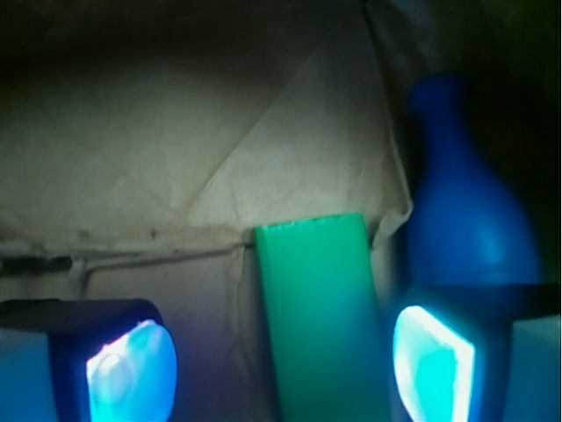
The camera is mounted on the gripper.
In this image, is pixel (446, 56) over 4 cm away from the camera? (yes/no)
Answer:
yes
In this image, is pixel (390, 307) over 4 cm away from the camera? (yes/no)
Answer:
yes
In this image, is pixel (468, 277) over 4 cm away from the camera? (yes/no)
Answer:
yes
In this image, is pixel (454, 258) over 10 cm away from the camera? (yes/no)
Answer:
no
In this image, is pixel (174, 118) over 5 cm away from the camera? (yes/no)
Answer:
yes
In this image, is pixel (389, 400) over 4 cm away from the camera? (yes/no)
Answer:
yes
